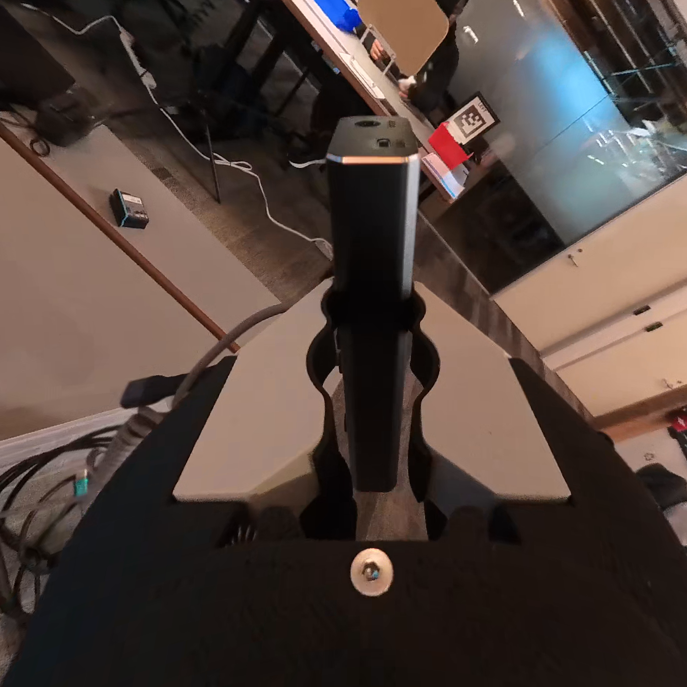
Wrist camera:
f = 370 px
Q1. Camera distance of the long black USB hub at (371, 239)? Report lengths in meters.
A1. 0.104 m.

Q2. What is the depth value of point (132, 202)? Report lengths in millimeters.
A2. 627 mm.

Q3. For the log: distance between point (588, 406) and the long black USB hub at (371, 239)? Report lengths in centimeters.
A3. 534.9 cm.

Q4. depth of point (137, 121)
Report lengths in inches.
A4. 69.3 in.

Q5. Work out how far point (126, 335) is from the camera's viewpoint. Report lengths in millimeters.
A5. 551 mm.

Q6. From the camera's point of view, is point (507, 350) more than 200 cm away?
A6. Yes.

